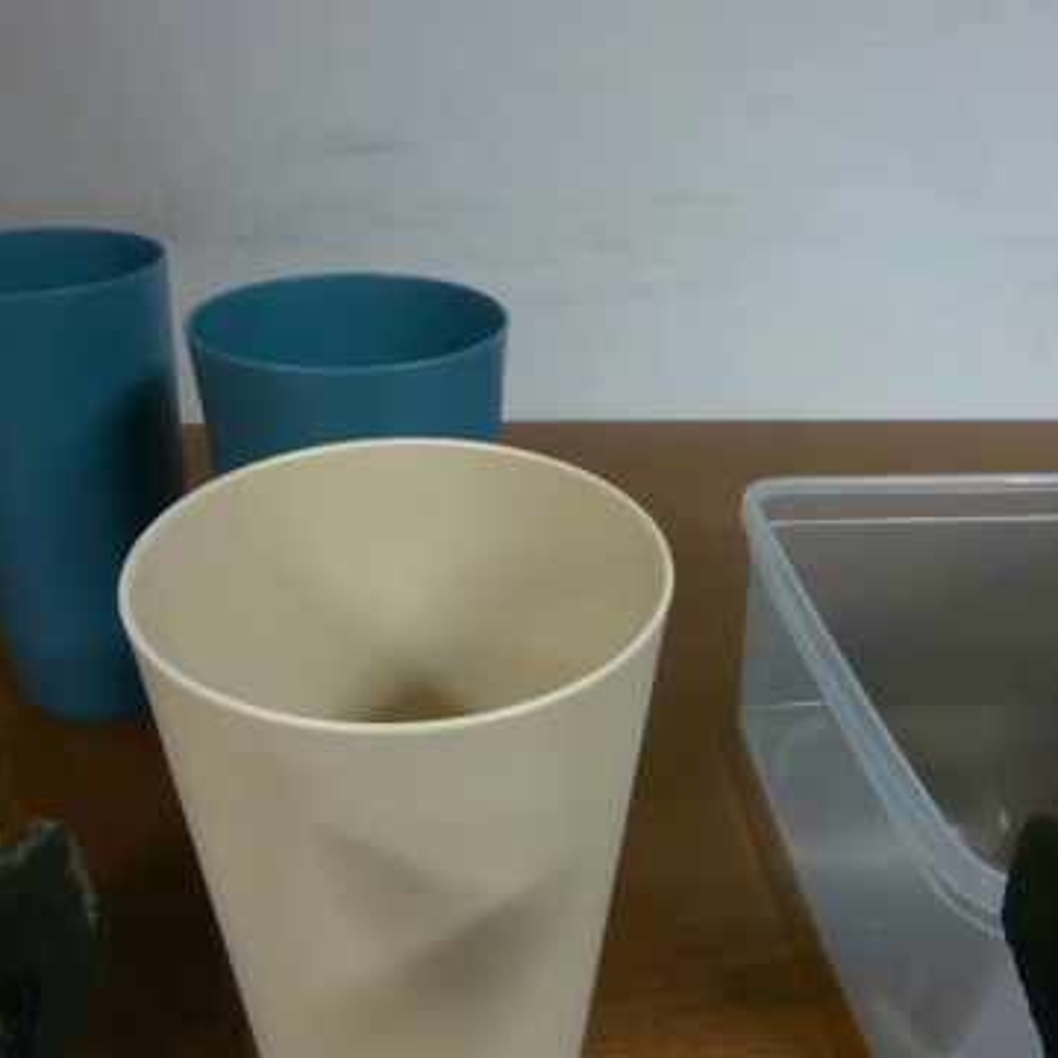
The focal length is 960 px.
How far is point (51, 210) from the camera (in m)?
0.552
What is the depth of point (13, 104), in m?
0.524
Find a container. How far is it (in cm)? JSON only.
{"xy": [915, 571], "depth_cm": 35.8}
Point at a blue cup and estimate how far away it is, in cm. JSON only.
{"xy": [24, 321], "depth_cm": 28.0}
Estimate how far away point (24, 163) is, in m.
0.539
